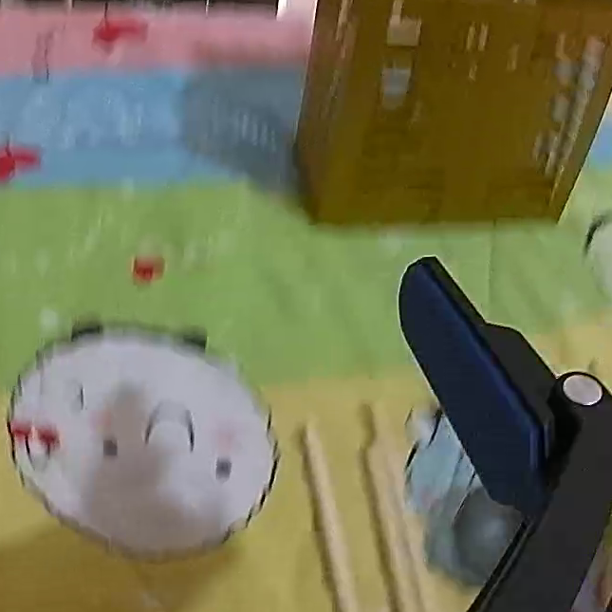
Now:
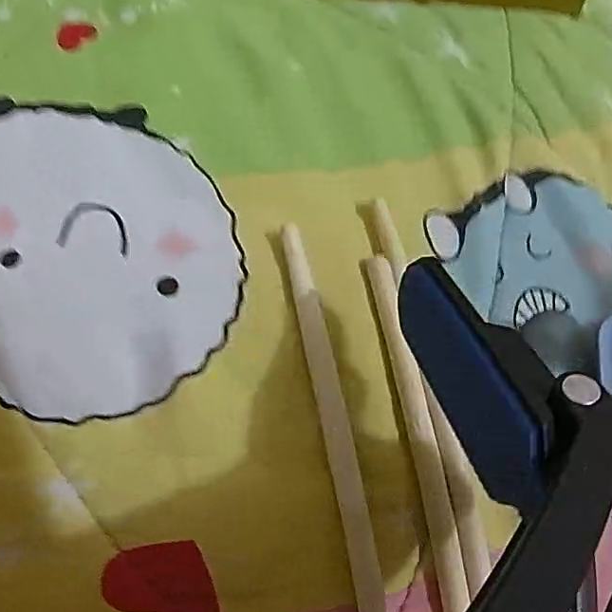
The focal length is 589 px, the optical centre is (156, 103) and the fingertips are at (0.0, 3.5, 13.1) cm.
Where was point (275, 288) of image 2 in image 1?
[298, 467]
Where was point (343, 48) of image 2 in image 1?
[354, 282]
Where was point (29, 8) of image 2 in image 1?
[109, 241]
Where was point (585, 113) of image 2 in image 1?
[549, 318]
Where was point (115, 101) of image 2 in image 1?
[182, 323]
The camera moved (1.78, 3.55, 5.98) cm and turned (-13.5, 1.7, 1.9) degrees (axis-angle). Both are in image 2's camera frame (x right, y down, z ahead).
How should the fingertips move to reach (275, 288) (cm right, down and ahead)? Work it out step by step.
Same point in image 1: (298, 467)
Lens distortion: too large to triangulate
Estimated depth ≈ 13.7 cm
Right of the camera ≈ 2.9 cm
Down from the camera ≈ 4.5 cm
From the fingertips = (right, down, depth) − fingertips = (2.9, 4.5, 13.7) − (0.0, 3.5, 13.1) = (2.9, 1.0, 0.6) cm
Between the fingers? maybe
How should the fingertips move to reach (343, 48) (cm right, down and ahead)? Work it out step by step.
Same point in image 1: (354, 282)
Lens distortion: too large to triangulate
Estimated depth ≈ 19.9 cm
Right of the camera ≈ 6.6 cm
Down from the camera ≈ -1.9 cm
From the fingertips = (right, down, depth) − fingertips = (6.6, -1.9, 19.9) − (0.0, 3.5, 13.1) = (6.6, -5.4, 6.8) cm
Between the fingers? no
